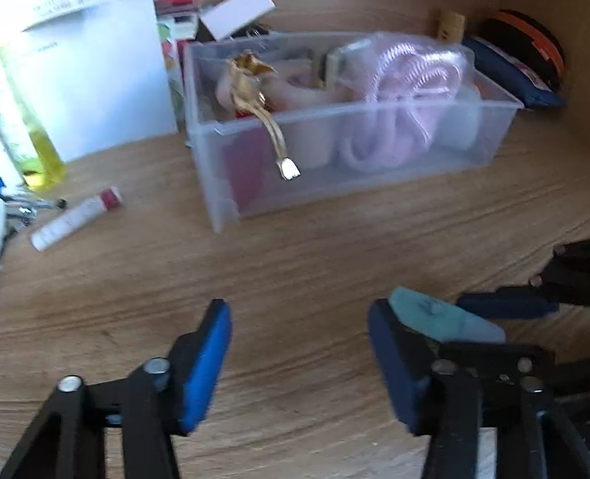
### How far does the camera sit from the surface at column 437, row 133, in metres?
0.189 m

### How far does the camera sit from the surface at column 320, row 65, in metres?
0.174 m

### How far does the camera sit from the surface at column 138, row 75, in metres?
0.213 m

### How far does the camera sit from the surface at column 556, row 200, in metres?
0.224 m

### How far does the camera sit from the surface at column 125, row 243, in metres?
0.188 m

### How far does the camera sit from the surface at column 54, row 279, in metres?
0.168 m

